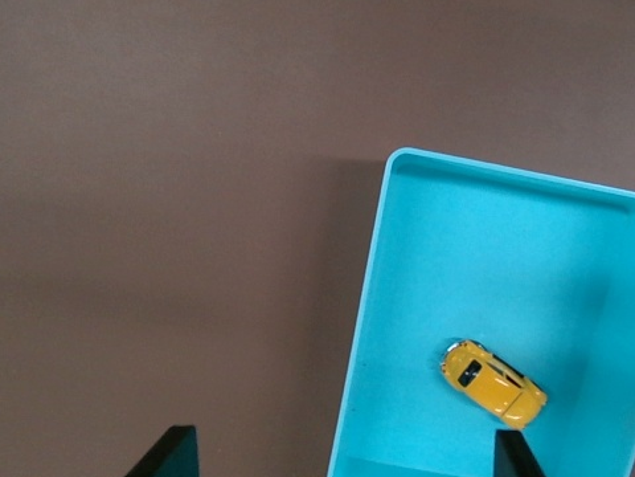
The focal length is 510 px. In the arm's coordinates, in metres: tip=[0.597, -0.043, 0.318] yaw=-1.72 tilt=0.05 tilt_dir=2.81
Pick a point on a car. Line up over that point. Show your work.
Car: at (474, 371)
Going straight down, the gripper lands at: (372, 264)
Error right in the image: about 0.091 m
Error up in the image: about -0.095 m
Image right, in the arm's axes = (cos(yaw), sin(yaw)) = (cos(-1.72), sin(-1.72)) = (-0.149, -0.989)
Image up, in the arm's axes = (-sin(yaw), cos(yaw)) = (0.989, -0.149)
Move = error right * image right + error up * image up = 0.091 * (-0.149, -0.989) + (-0.095) * (0.989, -0.149) = (-0.108, -0.076) m
Target = tip + move = (0.597, -0.043) + (-0.108, -0.076) = (0.489, -0.119) m
Distance to move = sqrt((-0.108)^2 + (-0.076)^2) = 0.132 m
Lined up already (within 0.02 m)? 0.132 >= 0.02, so no
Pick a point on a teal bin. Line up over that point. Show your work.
Teal bin: at (564, 273)
Going straight down, the gripper lands at: (372, 264)
Error right in the image: about 0.180 m
Error up in the image: about -0.010 m
Image right, in the arm's axes = (cos(yaw), sin(yaw)) = (cos(-1.72), sin(-1.72)) = (-0.149, -0.989)
Image up, in the arm's axes = (-sin(yaw), cos(yaw)) = (0.989, -0.149)
Move = error right * image right + error up * image up = 0.180 * (-0.149, -0.989) + (-0.010) * (0.989, -0.149) = (-0.037, -0.177) m
Target = tip + move = (0.597, -0.043) + (-0.037, -0.177) = (0.560, -0.220) m
Distance to move = sqrt((-0.037)^2 + (-0.177)^2) = 0.181 m
Lined up already (within 0.02 m)? 0.181 >= 0.02, so no
